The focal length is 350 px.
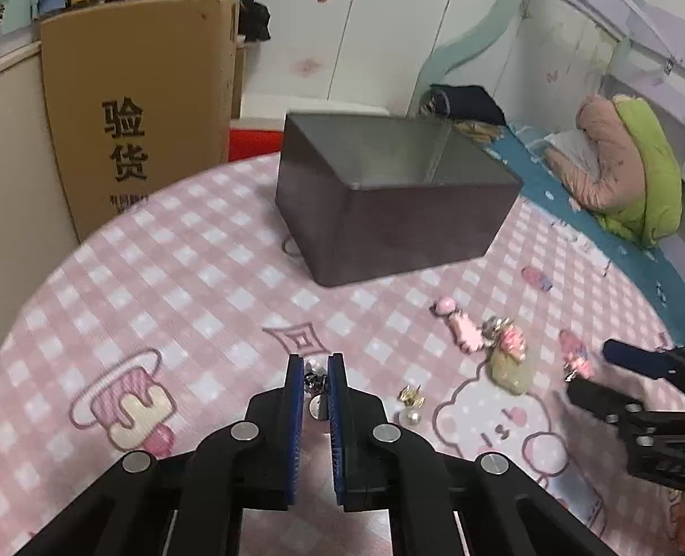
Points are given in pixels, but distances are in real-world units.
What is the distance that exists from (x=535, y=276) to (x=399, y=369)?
0.536 feet

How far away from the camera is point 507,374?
17.6cm

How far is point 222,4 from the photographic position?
20.05 inches

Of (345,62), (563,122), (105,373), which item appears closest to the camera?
(105,373)

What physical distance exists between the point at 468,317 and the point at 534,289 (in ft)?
0.269

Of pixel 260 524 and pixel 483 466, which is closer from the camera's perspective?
pixel 483 466

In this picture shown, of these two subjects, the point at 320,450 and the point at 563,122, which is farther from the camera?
the point at 563,122

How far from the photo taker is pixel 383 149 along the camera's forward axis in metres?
0.191

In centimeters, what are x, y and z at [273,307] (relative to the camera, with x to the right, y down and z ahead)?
(-3.7, 1.6, 18.3)

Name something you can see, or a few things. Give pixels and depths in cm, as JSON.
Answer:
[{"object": "cardboard box", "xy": [135, 113], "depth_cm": 62.3}, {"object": "dark open metal box", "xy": [389, 215], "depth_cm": 17.6}, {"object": "pink checked tablecloth", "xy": [158, 288], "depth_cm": 17.3}, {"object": "pearl", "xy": [410, 403], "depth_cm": 16.1}]

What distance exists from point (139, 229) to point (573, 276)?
0.358 meters

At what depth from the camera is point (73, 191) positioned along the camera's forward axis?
2.352 ft

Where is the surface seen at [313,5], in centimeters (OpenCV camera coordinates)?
(-9.3, -107.7, 107.4)

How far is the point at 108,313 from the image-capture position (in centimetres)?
15.4

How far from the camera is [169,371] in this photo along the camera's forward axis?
144mm

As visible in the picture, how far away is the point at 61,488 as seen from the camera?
89mm

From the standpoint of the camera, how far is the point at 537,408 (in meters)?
0.172

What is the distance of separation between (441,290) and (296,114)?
147 millimetres
